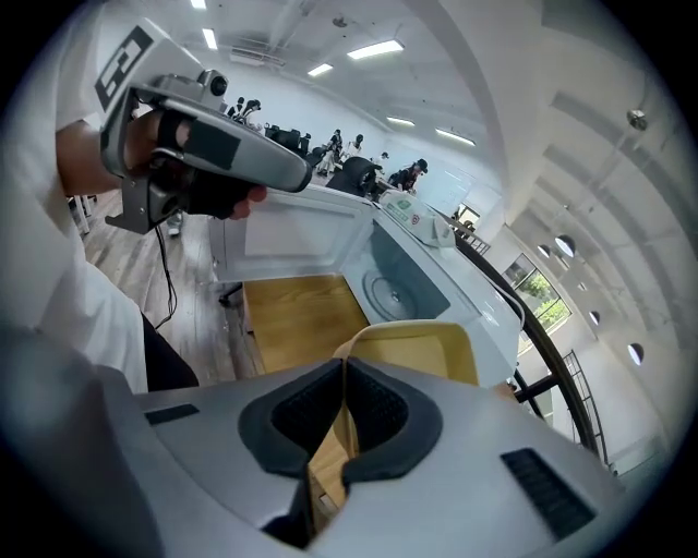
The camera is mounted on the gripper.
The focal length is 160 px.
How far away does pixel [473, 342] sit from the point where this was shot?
0.197 m
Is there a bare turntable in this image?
Yep
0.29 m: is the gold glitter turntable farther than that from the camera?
Not in view
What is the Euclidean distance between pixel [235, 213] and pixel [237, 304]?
1.286 m
